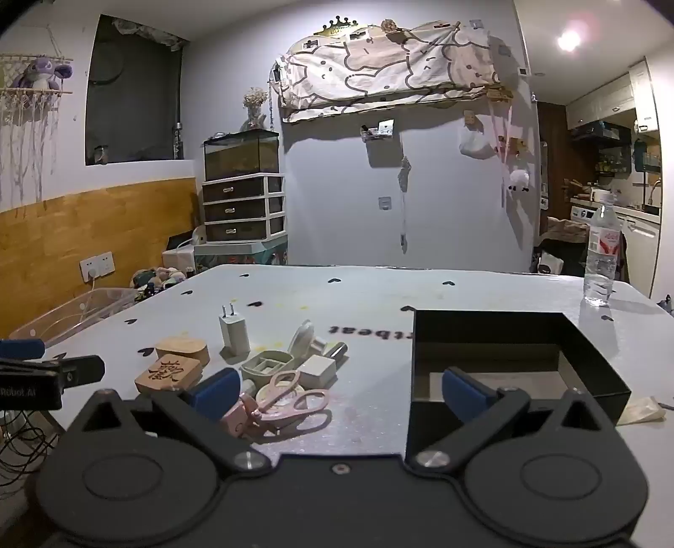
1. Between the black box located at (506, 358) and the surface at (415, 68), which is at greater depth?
Of the pair the black box located at (506, 358) and the surface at (415, 68), the one farther out is the surface at (415, 68).
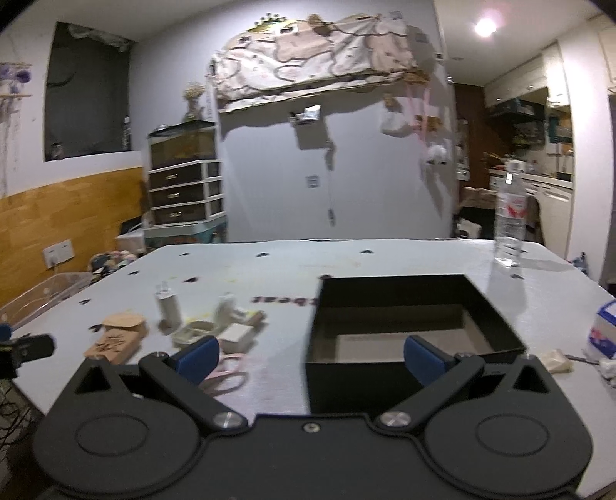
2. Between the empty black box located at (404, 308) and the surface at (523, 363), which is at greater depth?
Of the pair the empty black box located at (404, 308) and the surface at (523, 363), the one farther out is the empty black box located at (404, 308).
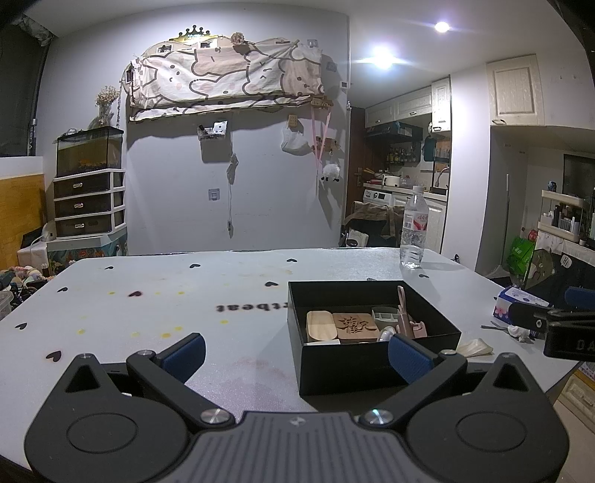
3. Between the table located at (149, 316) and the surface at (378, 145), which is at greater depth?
Of the pair the table located at (149, 316) and the surface at (378, 145), the one farther out is the surface at (378, 145).
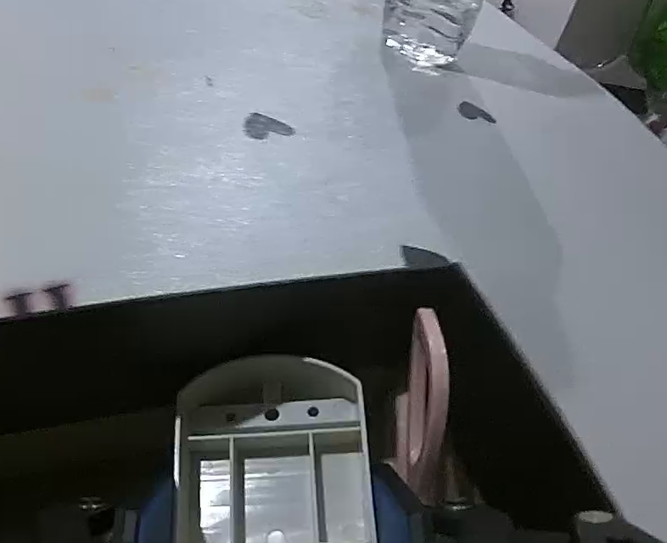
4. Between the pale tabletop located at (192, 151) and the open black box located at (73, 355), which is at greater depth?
Of the pair the pale tabletop located at (192, 151) and the open black box located at (73, 355), the one farther out is the pale tabletop.
